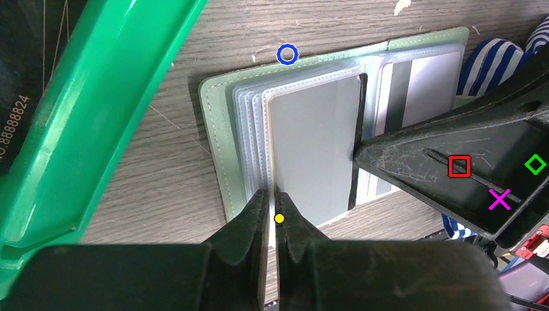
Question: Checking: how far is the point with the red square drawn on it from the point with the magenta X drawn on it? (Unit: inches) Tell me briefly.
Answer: Roughly 1.1 inches.

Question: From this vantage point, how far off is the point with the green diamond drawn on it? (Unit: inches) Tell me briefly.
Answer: Roughly 5.5 inches.

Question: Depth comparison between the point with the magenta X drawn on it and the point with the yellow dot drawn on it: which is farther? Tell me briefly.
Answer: The point with the magenta X drawn on it sits farther back.

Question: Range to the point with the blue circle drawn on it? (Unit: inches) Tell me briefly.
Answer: Roughly 5.3 inches.

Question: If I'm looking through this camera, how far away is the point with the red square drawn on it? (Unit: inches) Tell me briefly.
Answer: 5.9 inches or so.

